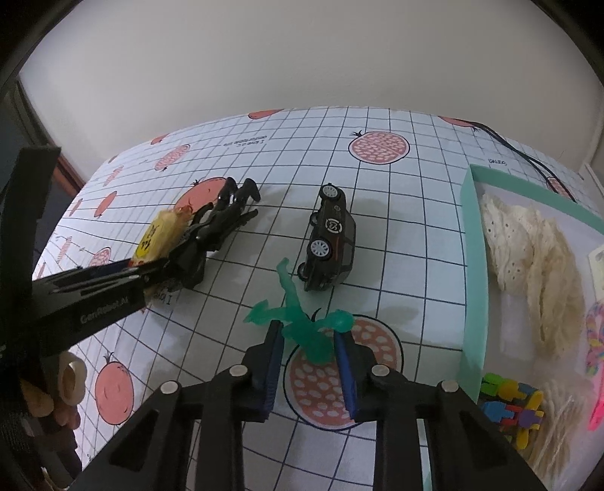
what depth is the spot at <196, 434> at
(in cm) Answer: 10.5
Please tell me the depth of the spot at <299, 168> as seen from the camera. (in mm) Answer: 213
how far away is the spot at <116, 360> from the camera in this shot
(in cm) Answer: 14.3
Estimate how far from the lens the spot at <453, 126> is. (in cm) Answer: 21.8
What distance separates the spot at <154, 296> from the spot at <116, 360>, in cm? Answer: 7.5
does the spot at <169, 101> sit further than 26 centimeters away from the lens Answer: yes
